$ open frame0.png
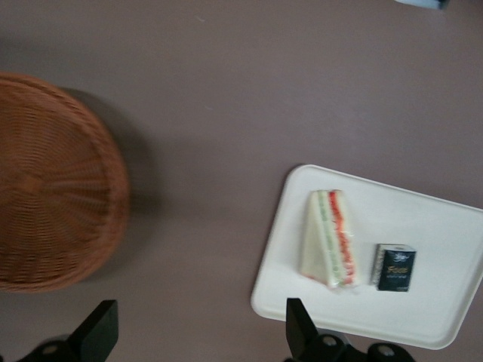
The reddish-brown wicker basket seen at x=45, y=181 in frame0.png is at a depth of 16.3 inches.
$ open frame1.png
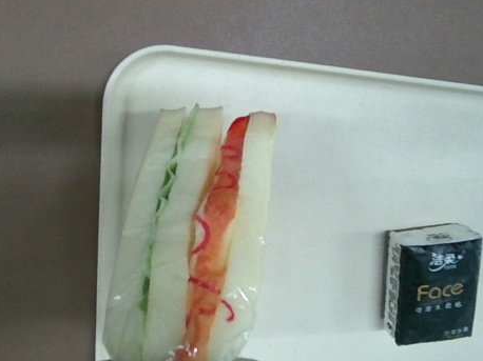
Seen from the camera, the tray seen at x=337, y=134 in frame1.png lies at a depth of 9.9 inches.
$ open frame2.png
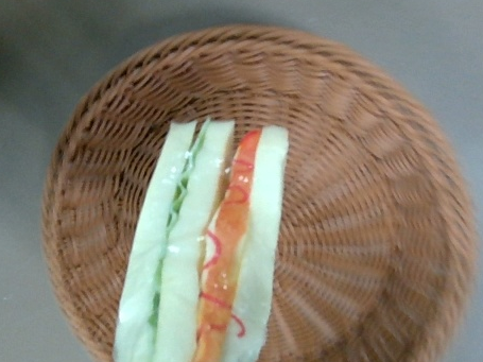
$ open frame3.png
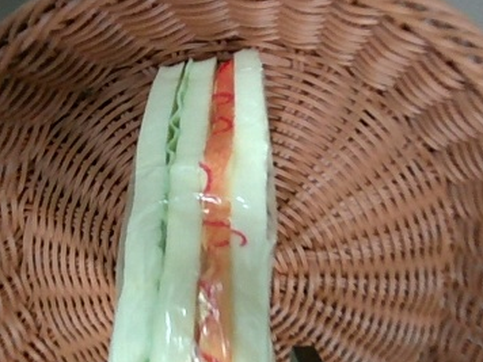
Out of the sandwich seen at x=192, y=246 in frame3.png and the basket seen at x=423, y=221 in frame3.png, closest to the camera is the sandwich.
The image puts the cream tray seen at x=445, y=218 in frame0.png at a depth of 18.5 inches.
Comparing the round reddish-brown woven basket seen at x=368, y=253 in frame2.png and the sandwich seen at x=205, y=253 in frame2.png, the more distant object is the round reddish-brown woven basket.
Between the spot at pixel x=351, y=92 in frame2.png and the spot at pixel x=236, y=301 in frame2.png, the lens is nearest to the spot at pixel x=236, y=301 in frame2.png.
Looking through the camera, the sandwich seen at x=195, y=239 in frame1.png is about 5.2 inches away.
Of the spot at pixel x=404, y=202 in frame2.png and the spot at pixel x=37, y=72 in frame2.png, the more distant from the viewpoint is the spot at pixel x=37, y=72 in frame2.png.
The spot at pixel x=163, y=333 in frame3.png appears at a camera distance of 7.0 inches.
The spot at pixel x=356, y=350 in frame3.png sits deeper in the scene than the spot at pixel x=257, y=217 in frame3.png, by 3.3 inches.
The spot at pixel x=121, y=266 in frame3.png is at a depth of 7.7 inches.
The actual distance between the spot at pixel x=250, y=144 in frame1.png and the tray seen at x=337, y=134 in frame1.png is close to 4.3 inches.
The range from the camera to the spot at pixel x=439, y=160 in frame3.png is 9.7 inches.
